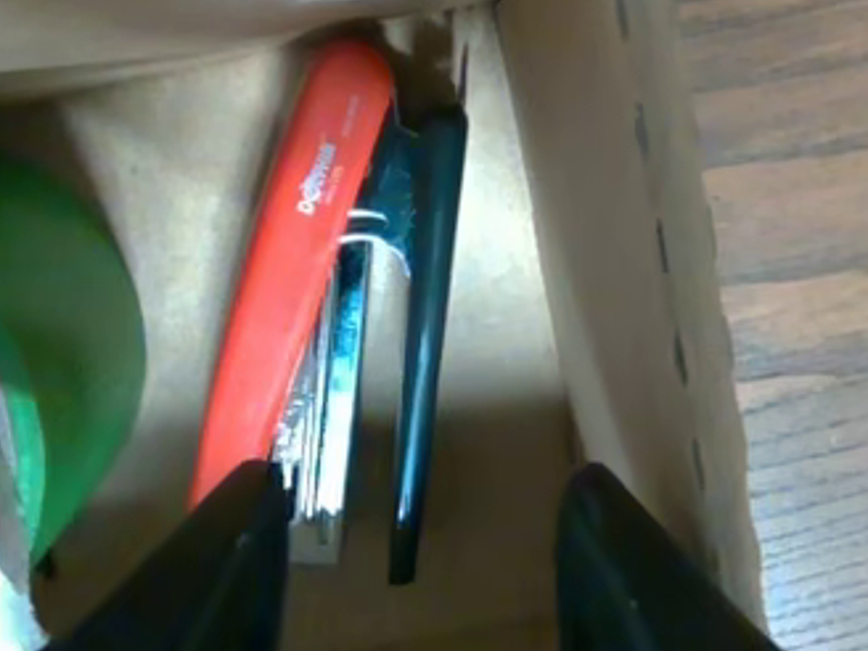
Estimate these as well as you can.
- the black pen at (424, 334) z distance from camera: 6 in
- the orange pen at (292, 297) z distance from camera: 6 in
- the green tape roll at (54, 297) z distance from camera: 6 in
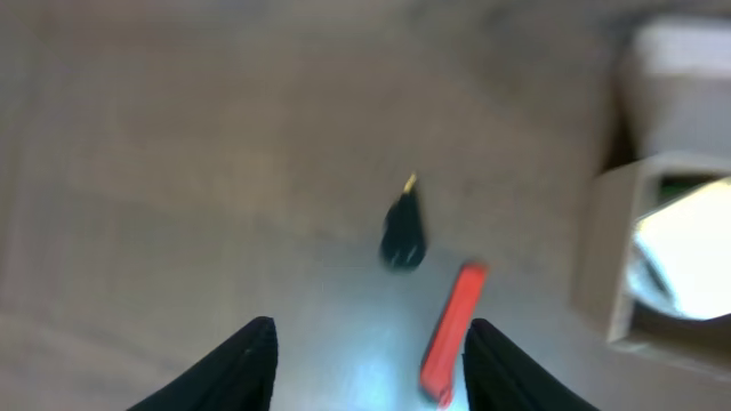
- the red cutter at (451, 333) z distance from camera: 15 in
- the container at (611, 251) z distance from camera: 12 in
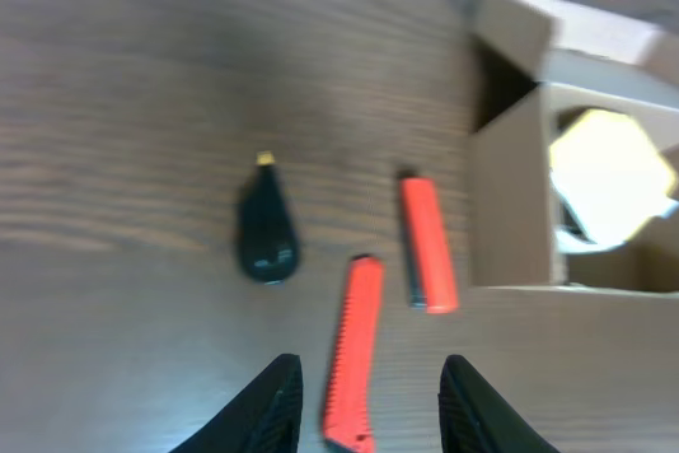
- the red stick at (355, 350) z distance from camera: 12 in
